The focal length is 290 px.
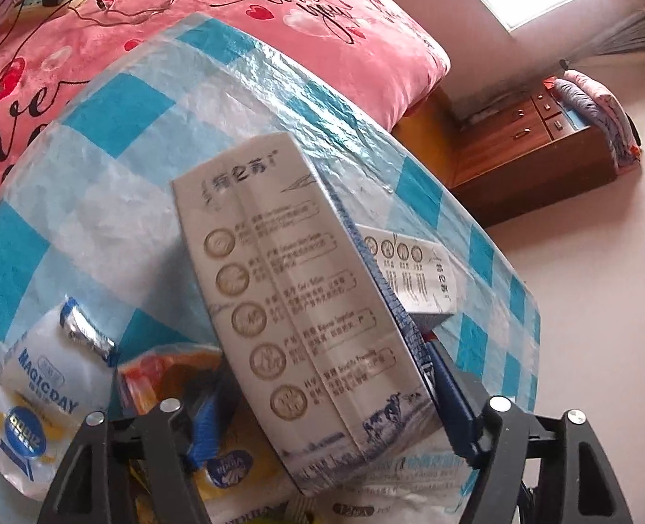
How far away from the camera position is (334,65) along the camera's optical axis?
39.0cm

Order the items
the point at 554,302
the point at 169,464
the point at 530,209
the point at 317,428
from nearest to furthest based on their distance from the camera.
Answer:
1. the point at 169,464
2. the point at 317,428
3. the point at 554,302
4. the point at 530,209

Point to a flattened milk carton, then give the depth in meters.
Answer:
(301, 313), 0.084 meters

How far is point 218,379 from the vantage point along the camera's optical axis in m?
0.087

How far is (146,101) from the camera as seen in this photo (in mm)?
133

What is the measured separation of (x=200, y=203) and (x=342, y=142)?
0.497ft

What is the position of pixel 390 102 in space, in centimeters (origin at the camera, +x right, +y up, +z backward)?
(12.6, 30.7, -47.9)

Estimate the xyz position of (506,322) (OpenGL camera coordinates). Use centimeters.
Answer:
(22.4, -7.3, -29.4)

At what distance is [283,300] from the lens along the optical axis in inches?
3.33

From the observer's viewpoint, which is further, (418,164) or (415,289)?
(418,164)

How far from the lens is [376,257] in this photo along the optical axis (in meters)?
0.158

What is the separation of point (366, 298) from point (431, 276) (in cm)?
10.9

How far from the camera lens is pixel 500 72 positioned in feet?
4.937

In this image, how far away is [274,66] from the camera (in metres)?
0.197

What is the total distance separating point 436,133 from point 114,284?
196.1 centimetres

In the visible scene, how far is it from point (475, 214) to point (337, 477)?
1.595 m

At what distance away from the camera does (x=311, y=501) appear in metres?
0.089

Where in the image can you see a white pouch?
(41, 407)

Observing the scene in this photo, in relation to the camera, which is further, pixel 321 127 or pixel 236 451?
pixel 321 127
